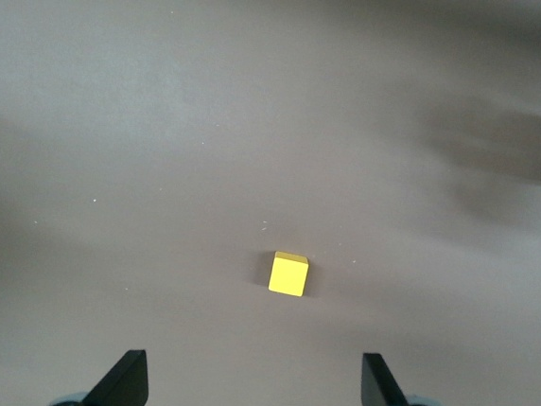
<question>need width of the yellow block at (289, 270)</question>
<answer>5.0 centimetres.</answer>
<question>How far is the yellow block at (289, 270) from where the picture was taken?</question>
<answer>52.1 centimetres.</answer>
